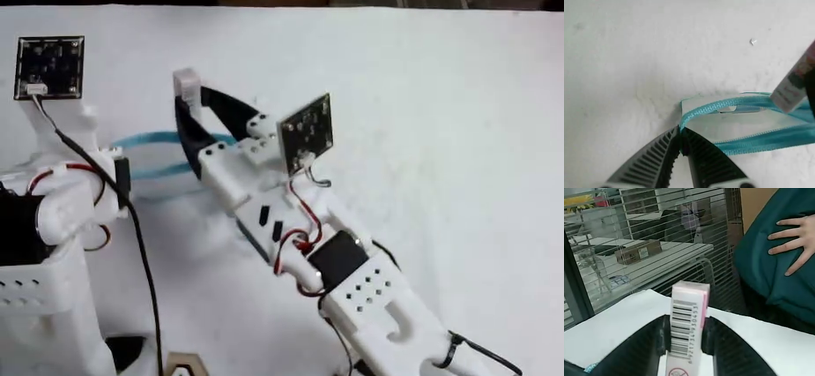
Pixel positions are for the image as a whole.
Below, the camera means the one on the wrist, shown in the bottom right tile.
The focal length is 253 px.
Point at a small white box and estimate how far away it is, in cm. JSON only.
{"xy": [685, 335], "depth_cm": 13.0}
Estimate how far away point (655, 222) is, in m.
0.848
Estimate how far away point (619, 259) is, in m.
0.782
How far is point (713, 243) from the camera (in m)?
1.069
